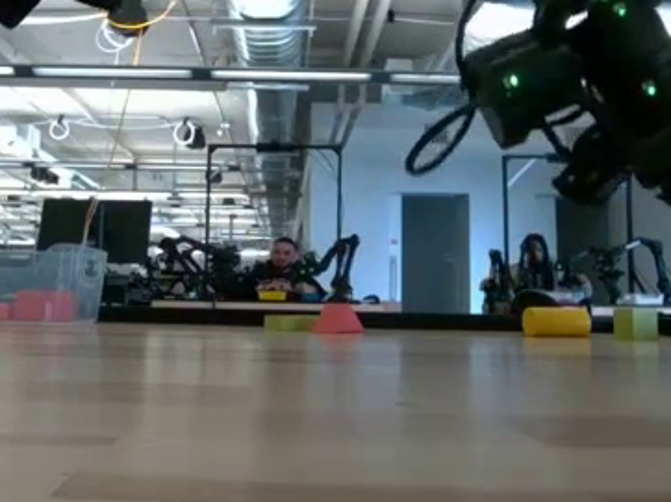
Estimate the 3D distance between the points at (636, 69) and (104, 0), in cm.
37.8
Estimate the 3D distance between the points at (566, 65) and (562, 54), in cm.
0.8
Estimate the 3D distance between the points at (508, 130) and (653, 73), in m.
0.10
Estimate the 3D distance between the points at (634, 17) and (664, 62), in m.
0.04
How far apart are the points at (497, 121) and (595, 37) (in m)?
0.09
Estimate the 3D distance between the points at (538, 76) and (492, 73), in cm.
3.1
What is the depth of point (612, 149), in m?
0.42
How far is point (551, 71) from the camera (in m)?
0.42
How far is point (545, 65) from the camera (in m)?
0.42
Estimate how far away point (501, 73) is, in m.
0.43
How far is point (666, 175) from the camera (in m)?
0.34
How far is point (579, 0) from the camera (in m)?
0.45
